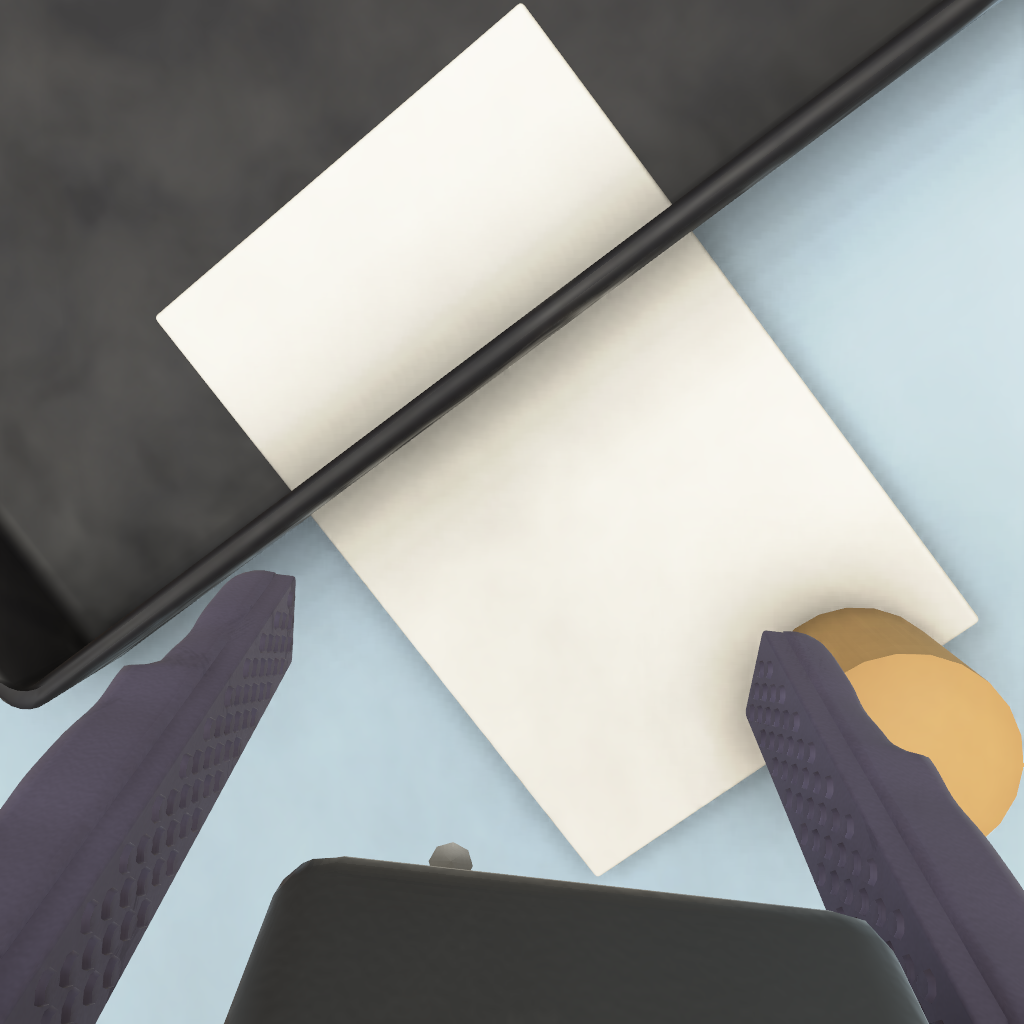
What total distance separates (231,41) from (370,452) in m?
0.13

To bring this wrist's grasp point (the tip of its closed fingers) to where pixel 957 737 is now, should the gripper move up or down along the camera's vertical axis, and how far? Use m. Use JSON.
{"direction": "down", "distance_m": 0.031}

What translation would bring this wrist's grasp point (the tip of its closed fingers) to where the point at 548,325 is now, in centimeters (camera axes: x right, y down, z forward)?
(0.7, -7.0, 6.8)

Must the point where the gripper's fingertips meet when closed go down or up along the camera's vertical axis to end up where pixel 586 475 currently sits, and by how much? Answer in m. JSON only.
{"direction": "up", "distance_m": 0.034}

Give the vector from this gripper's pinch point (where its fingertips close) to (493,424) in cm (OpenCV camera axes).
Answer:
(-0.8, -4.9, 11.3)

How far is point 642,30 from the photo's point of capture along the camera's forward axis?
26.2 cm

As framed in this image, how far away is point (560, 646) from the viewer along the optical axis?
28.8cm

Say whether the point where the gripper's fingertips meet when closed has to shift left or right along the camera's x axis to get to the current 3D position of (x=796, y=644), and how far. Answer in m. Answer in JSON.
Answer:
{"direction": "right", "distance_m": 0.045}

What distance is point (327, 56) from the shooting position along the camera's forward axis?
0.885 ft

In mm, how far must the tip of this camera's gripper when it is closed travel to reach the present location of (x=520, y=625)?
121

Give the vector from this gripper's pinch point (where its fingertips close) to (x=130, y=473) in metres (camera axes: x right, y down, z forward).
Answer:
(-0.120, -0.035, 0.126)

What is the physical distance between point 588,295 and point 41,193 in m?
0.17

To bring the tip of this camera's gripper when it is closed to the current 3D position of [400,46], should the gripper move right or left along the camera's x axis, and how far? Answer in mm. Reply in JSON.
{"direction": "left", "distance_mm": 34}

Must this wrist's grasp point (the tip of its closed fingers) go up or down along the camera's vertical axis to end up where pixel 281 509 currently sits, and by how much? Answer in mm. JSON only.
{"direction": "up", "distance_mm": 24}

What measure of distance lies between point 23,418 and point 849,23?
0.27 m

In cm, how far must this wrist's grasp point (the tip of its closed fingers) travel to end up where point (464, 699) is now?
13.1

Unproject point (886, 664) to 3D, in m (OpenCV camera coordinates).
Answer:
(0.092, 0.037, 0.232)

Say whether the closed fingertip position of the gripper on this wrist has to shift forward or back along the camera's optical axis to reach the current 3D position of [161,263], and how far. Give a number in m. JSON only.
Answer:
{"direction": "forward", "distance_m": 0.115}

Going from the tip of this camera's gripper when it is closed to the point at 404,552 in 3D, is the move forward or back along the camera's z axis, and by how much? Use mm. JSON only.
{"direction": "forward", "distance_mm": 121}

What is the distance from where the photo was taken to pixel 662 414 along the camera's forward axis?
27.5 cm
